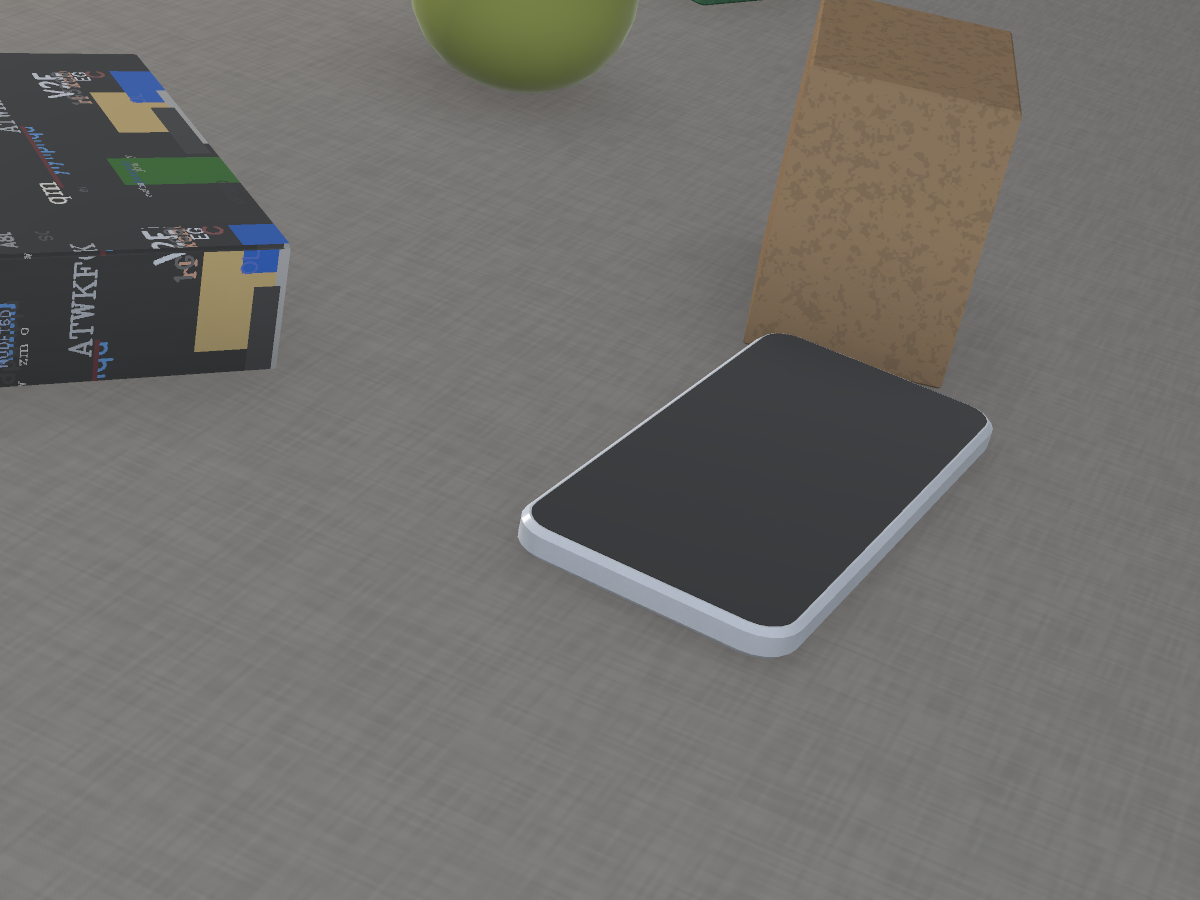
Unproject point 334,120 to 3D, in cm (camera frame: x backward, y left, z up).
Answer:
(-67.7, 8.7, 10.8)

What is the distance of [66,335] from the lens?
489mm

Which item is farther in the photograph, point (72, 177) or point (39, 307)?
point (72, 177)

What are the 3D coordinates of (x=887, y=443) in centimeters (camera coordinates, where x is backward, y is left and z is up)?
(-52.9, -7.4, 0.2)

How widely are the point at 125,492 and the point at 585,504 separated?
0.339 ft

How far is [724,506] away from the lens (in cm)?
48.5

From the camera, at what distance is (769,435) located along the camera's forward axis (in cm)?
52.1

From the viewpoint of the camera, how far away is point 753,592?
45.4 cm

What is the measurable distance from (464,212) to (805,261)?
11.7cm

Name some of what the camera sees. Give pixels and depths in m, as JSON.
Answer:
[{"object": "phone", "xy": [758, 493], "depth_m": 0.494}]

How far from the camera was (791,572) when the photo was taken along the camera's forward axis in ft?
1.524

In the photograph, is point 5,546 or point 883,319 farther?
point 883,319

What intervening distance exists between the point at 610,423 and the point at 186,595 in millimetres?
139

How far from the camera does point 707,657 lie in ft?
1.455

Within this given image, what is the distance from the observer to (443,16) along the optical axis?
2.296ft

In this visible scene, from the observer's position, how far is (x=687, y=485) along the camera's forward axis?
491 millimetres

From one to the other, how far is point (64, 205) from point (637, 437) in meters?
0.150

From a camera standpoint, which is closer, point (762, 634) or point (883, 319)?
point (762, 634)
